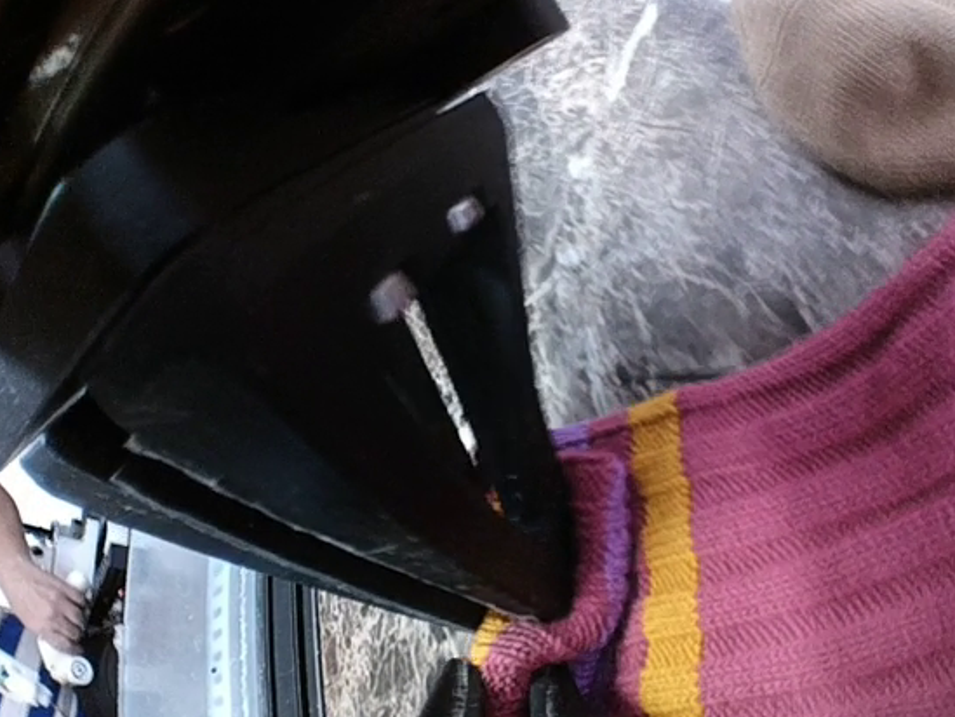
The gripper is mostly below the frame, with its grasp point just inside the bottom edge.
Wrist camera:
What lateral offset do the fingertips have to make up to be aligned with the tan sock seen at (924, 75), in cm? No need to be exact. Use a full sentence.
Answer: Lining my fingers up with the tan sock seen at (924, 75) takes a sideways move of 6 centimeters right.
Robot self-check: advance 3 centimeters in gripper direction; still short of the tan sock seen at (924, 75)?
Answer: no
